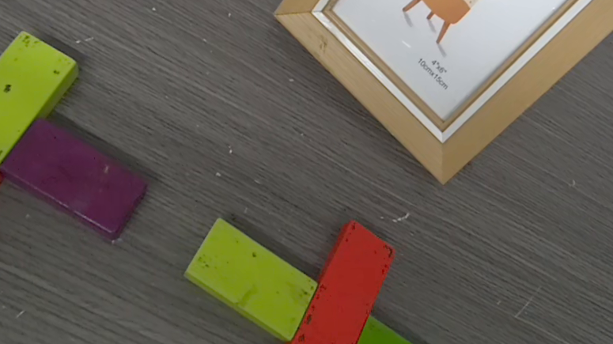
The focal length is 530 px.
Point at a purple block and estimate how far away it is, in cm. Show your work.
Location: (54, 164)
Opposite edges: (16, 143), (133, 211)
Size in pixels = sqrt((133 - 16)^2 + (211 - 143)^2) = 135 px
Physical size: about 6.0 cm
Distance from the camera = focal length * physical size / size in pixels = 530 * 6.0 / 135 = 23.6 cm
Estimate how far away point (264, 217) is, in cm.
28.5
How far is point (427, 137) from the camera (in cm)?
31.4
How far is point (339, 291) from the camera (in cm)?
26.9
